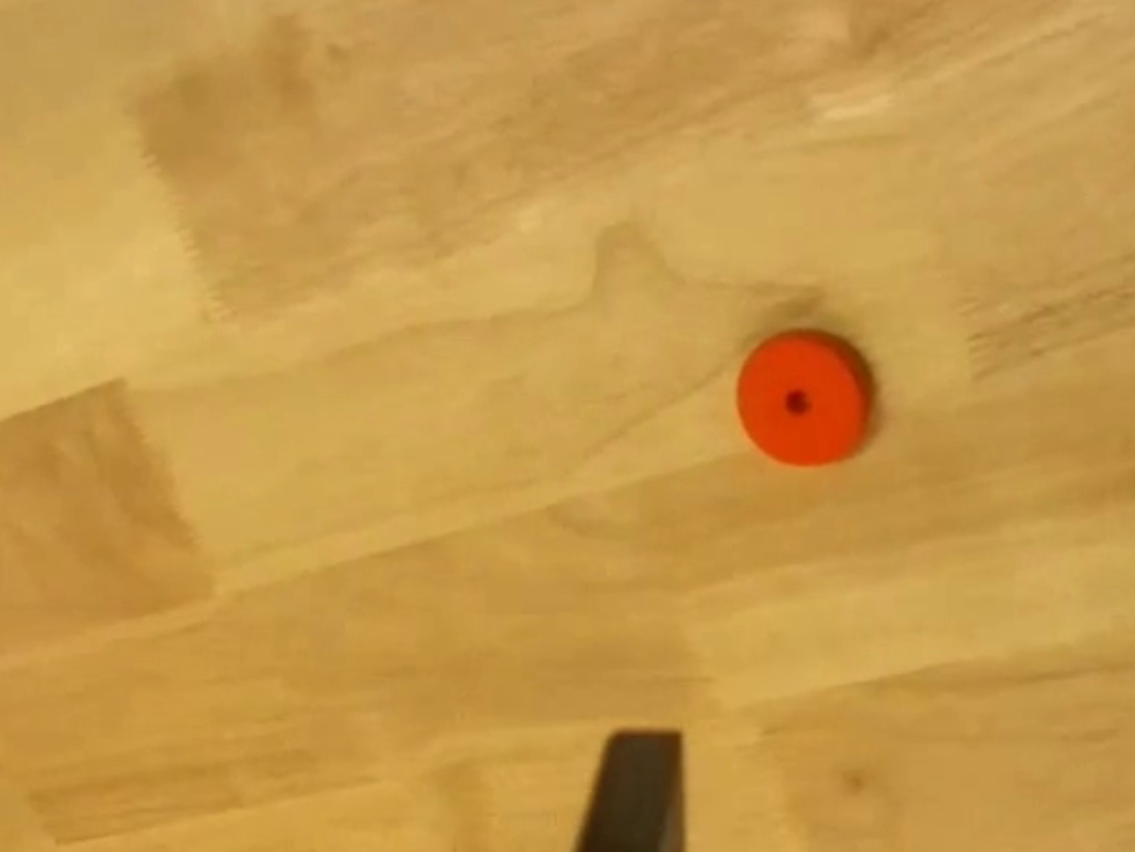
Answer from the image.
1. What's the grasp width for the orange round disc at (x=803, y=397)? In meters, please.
0.036
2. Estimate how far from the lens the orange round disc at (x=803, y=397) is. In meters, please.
0.440
